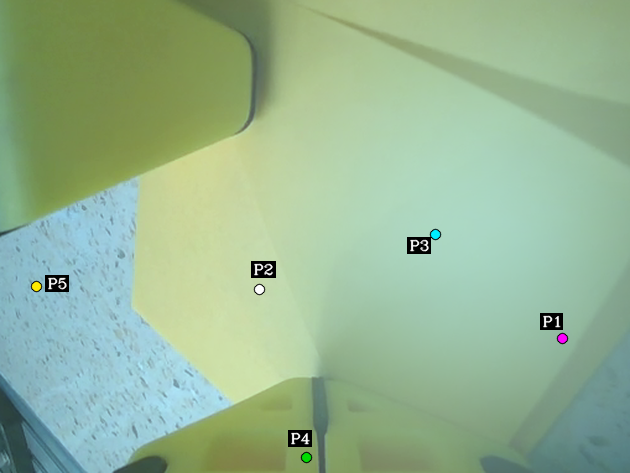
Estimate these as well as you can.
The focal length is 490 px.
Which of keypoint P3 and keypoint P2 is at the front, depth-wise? Keypoint P3
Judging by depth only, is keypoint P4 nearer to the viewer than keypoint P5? Yes
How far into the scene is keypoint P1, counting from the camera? Around 2.4 in
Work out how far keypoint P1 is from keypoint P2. Around 2.2 in
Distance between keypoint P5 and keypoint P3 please Around 7.2 in
